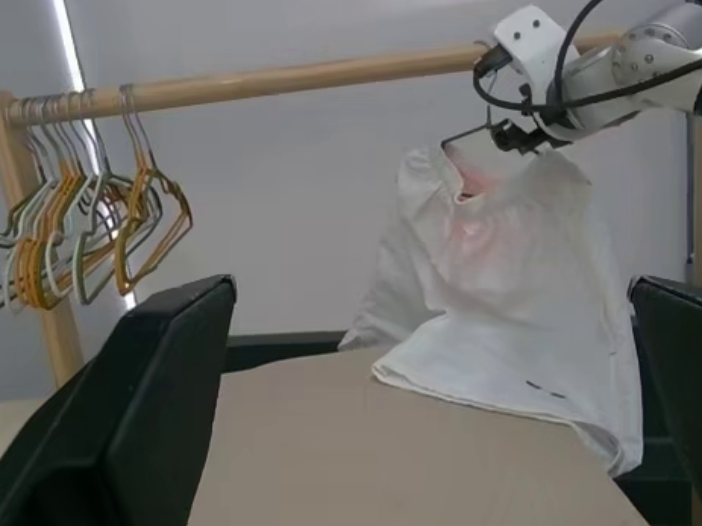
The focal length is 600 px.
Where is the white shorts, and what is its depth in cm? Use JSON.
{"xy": [520, 302], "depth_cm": 62.8}
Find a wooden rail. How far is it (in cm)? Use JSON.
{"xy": [299, 78], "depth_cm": 61.5}
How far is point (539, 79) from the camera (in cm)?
46.5
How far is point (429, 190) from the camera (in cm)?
67.3
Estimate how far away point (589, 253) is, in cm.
58.2
